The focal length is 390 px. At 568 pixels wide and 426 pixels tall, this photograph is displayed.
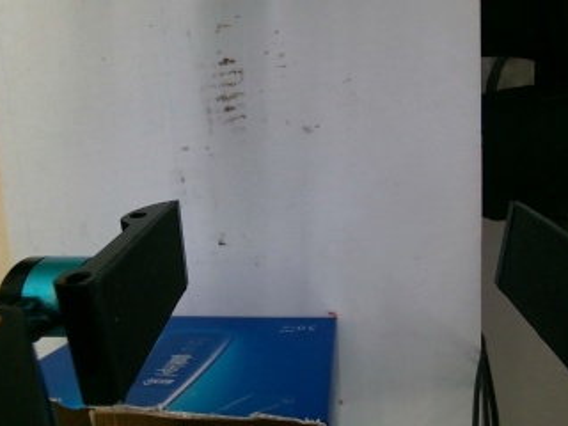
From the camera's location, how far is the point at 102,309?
7.1cm

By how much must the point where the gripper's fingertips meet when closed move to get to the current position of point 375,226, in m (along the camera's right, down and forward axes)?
(0.073, 0.005, 0.261)

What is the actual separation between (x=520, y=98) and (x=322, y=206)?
310 mm

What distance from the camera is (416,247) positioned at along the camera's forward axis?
1.212 ft

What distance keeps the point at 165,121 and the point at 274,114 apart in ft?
0.364

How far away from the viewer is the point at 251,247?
0.397 metres

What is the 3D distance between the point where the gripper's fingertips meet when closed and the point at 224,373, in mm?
224

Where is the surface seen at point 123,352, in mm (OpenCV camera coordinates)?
(-32, 28, 78)

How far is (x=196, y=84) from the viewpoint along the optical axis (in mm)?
387

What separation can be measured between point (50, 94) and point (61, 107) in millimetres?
17

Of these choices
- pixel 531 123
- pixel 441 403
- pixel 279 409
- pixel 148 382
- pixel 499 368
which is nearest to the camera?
pixel 279 409

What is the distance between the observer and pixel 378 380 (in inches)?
15.36

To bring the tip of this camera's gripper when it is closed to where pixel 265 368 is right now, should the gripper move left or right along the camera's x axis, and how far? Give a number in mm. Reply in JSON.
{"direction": "left", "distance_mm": 31}

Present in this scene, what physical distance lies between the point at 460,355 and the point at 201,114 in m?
0.354

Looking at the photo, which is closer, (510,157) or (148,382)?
(148,382)

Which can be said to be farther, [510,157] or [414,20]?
[510,157]

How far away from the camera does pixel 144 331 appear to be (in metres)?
0.087

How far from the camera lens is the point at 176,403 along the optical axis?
260 mm

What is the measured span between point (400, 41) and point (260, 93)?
0.459ft

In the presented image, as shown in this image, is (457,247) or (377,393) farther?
(377,393)

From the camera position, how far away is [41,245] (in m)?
0.437

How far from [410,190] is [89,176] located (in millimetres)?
331

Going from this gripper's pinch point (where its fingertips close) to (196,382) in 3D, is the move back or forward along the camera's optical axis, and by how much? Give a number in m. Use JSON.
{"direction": "forward", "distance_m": 0.173}

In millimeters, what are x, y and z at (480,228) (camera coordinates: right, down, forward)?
(188, 14, 358)

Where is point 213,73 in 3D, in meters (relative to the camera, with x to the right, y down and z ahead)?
(-0.068, -0.137, 0.382)

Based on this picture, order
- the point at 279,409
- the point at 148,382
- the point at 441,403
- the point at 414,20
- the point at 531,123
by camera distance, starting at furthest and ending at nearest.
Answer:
the point at 531,123
the point at 441,403
the point at 414,20
the point at 148,382
the point at 279,409

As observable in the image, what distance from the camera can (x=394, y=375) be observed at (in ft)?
1.269
